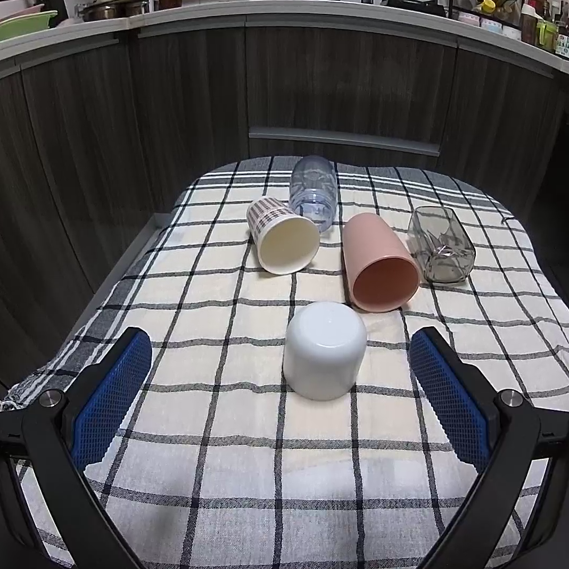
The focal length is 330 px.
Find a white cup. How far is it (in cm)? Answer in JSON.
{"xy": [324, 352], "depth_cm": 22.6}
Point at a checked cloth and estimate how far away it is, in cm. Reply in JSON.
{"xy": [231, 463], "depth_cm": 20.5}
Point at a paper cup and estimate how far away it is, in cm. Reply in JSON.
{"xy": [282, 236], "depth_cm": 36.3}
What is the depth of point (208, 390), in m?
0.259
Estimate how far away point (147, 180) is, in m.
1.128
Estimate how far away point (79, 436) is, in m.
0.055
